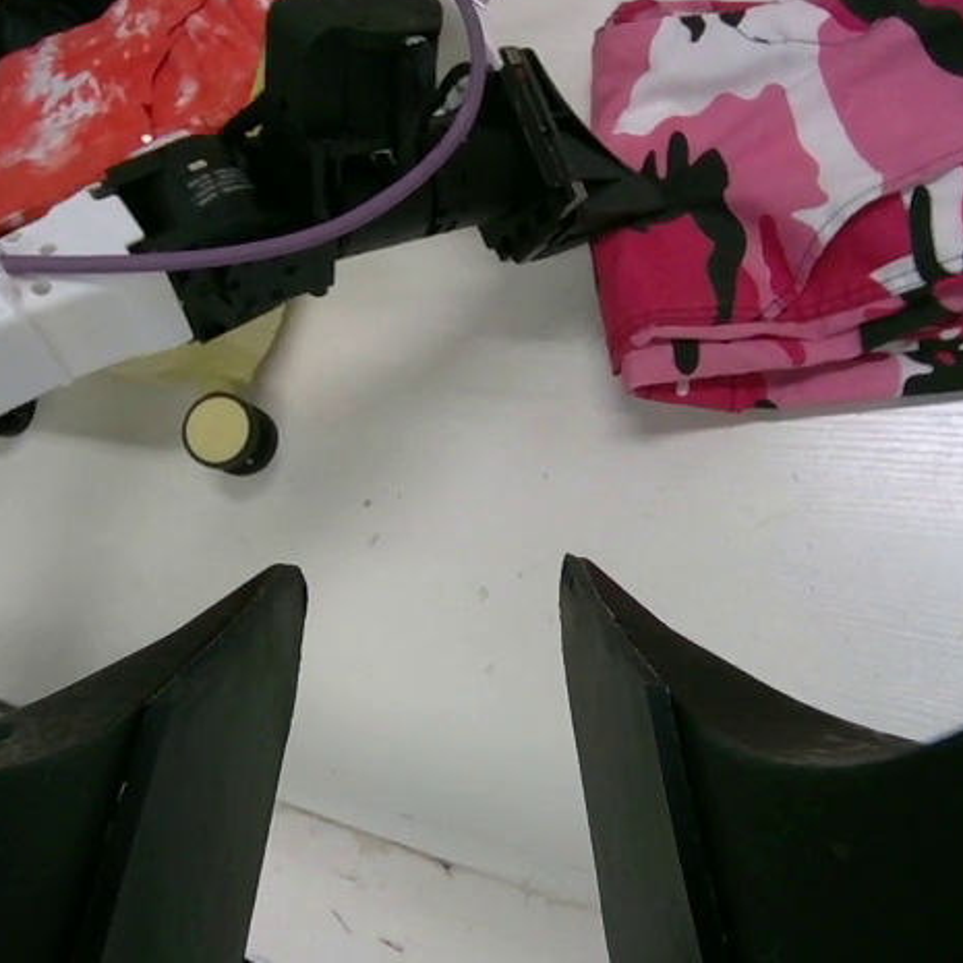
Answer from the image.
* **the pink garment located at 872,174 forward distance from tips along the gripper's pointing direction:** 0.317 metres
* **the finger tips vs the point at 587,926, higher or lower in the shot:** higher
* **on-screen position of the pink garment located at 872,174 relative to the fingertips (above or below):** above
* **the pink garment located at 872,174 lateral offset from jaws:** right 0.227 metres
